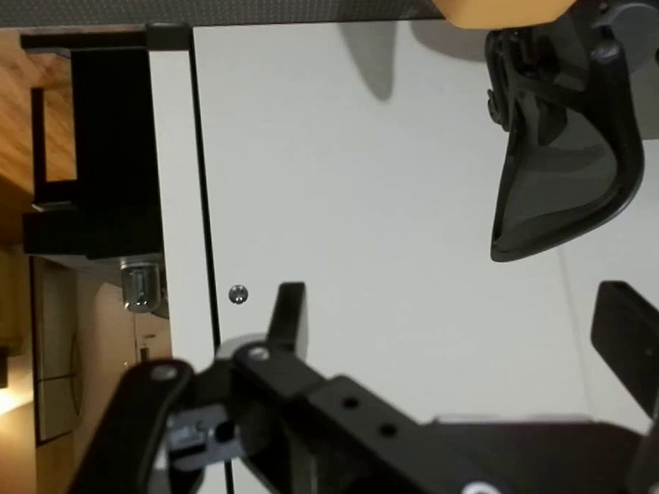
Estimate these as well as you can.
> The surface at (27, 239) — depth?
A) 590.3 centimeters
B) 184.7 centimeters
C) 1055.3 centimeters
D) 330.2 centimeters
B
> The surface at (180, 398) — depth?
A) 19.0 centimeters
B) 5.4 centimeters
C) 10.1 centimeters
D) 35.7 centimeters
C
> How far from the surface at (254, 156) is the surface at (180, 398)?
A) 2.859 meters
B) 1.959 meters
B
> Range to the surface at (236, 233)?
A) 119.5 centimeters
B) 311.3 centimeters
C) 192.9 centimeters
C
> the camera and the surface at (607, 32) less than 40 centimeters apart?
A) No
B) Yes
A
